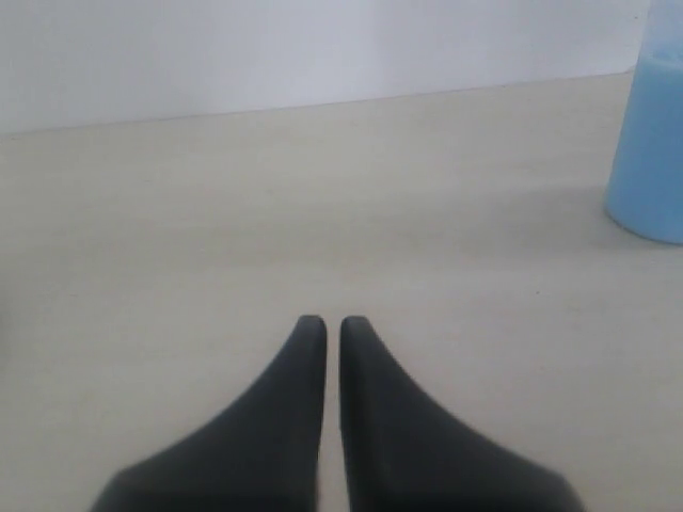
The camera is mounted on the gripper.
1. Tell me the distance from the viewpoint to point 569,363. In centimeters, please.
30 centimeters
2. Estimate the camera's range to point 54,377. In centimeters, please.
34 centimeters
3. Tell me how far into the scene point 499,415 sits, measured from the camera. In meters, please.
0.28 meters
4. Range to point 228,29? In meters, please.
0.58 meters
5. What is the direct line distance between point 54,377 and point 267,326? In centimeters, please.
14 centimeters
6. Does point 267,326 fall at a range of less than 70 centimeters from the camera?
yes
